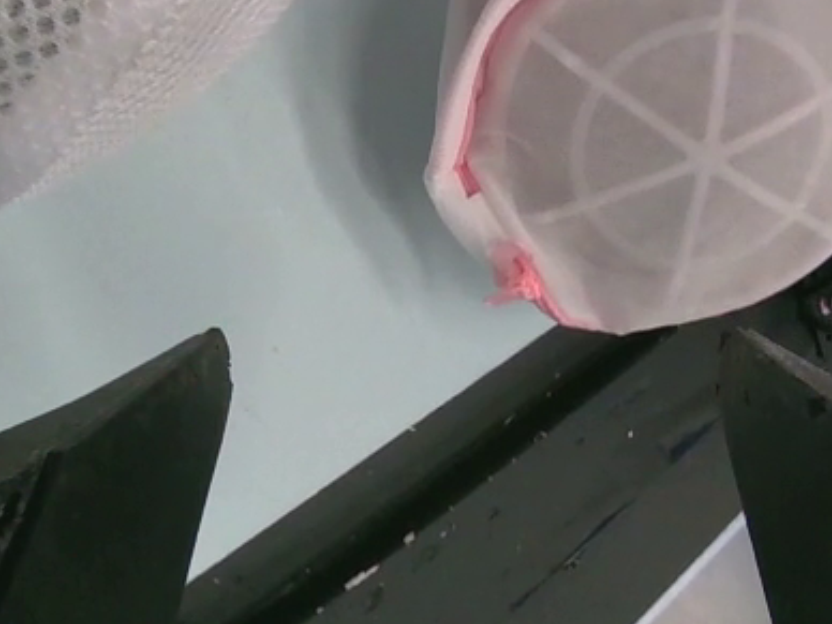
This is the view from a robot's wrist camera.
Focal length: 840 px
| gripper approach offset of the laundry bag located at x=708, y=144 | 124 millimeters |
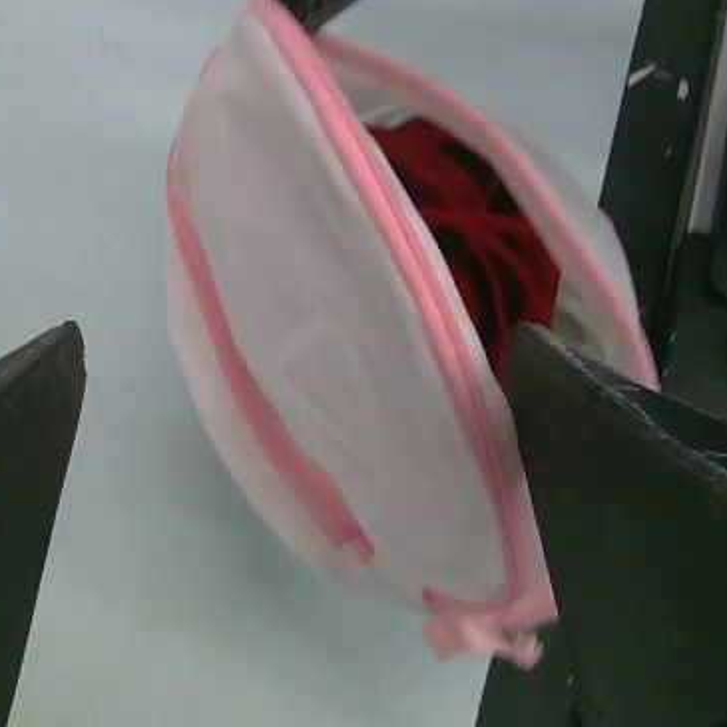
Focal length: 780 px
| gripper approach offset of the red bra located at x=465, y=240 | 53 millimeters |
